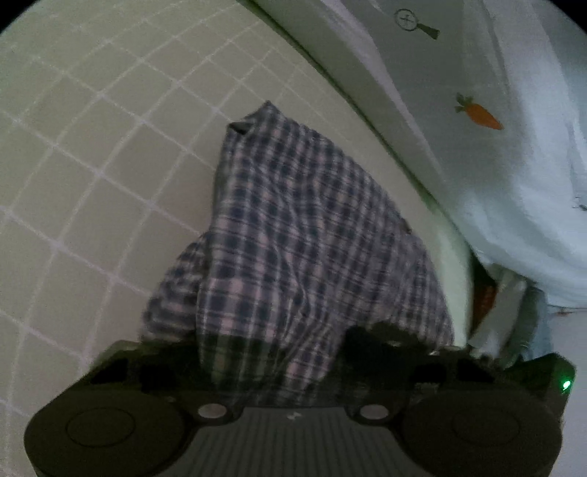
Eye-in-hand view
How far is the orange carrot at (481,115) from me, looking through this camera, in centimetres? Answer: 24.1 centimeters
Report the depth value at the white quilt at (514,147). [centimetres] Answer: 25.3 centimeters
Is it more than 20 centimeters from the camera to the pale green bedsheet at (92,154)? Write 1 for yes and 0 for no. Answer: 0
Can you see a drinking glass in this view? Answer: No, there is no drinking glass in view.
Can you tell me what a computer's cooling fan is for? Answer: It moves air over the hot parts so that the computer doesn't overheat.
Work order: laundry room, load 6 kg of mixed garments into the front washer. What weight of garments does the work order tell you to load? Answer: 6 kg
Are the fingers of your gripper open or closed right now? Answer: My gripper looks open, with its fingers apart.
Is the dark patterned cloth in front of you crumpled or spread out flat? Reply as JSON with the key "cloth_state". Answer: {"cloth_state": "crumpled"}
